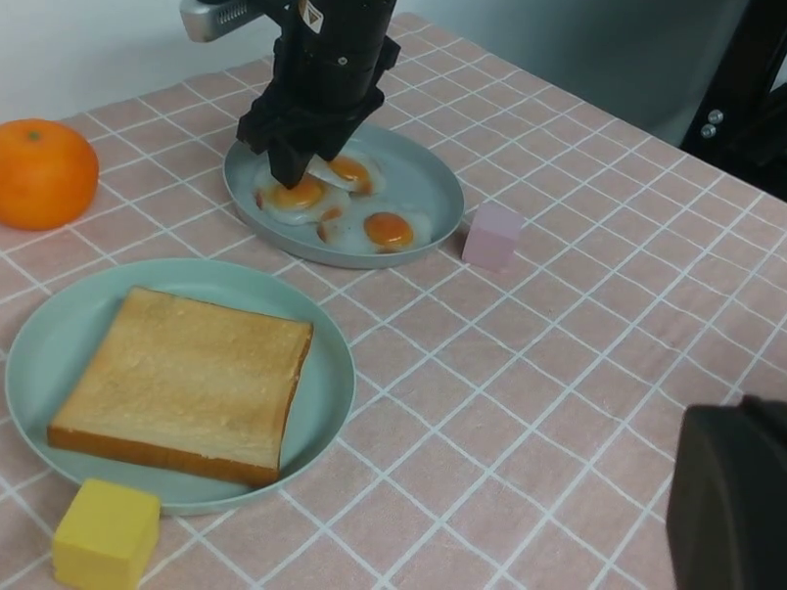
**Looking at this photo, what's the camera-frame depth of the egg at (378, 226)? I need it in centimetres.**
The egg at (378, 226) sits about 67.5 cm away.

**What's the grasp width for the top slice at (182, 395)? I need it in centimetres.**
Something like 11.2 cm.

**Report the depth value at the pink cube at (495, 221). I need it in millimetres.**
It's 700 mm away.

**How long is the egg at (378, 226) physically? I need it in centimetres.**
My estimate is 9.3 cm.

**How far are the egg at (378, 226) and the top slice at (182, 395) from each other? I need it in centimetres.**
It comes to 23.7 cm.

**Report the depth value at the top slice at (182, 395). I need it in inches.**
It's 19.1 in away.

